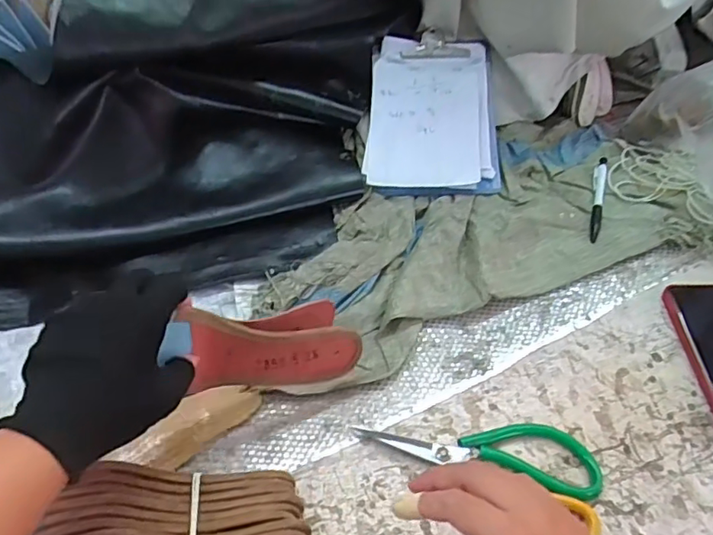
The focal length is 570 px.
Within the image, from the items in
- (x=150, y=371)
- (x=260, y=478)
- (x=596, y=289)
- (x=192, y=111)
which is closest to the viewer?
(x=150, y=371)

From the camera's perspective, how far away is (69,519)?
0.36 m

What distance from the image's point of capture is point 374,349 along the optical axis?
0.53 metres

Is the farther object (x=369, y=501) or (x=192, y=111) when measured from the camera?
(x=192, y=111)

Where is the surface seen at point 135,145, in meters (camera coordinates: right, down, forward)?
(-0.239, -0.132, 0.618)

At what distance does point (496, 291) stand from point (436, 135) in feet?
0.73

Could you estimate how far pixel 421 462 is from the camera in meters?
0.46

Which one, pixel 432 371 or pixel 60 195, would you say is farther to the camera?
pixel 60 195

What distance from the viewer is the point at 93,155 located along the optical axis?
601 mm

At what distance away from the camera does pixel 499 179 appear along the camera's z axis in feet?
2.18

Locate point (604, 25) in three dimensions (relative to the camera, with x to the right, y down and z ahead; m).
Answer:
(0.297, -0.290, 0.687)

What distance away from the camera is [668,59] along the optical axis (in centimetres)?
85.2

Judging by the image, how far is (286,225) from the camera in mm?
618

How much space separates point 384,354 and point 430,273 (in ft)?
0.32

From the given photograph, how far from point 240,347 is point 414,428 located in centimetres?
16.2

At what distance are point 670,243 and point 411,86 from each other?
349mm

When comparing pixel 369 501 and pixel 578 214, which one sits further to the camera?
pixel 578 214

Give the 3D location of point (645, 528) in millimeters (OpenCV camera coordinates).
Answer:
(216, 195, 427)

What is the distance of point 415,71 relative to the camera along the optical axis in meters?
0.72

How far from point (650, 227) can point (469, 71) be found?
0.28 meters

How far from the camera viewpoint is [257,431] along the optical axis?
0.48 meters

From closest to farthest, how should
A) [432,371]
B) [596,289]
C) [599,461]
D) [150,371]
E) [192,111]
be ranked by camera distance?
[150,371] → [599,461] → [432,371] → [596,289] → [192,111]

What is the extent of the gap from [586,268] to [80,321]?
47.5 centimetres
